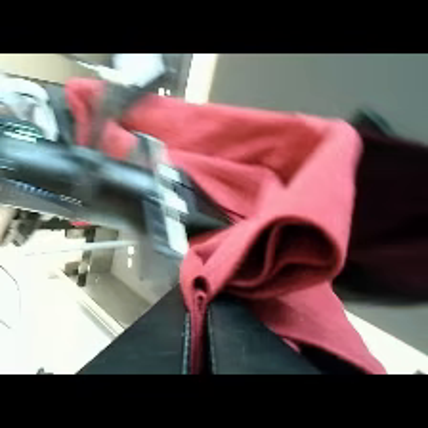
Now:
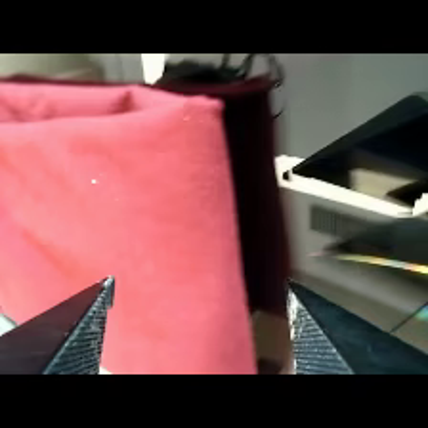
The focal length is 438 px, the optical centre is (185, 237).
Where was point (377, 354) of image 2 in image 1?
on the gripper
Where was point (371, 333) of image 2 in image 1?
on the gripper
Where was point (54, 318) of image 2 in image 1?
on the gripper
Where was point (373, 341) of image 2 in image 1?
on the gripper
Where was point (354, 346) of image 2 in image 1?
on the gripper
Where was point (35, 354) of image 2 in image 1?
on the gripper
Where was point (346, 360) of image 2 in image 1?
on the gripper
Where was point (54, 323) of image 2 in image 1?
on the gripper
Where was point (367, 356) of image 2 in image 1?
on the gripper
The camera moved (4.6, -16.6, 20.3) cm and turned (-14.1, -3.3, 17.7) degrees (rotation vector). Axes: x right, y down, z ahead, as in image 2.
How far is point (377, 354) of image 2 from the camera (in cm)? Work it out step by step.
Match in image 1: it moves with the camera, so can't triangulate
Depth ≈ 10.7 cm
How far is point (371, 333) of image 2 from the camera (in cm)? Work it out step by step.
Match in image 1: it moves with the camera, so can't triangulate
Depth ≈ 11.8 cm
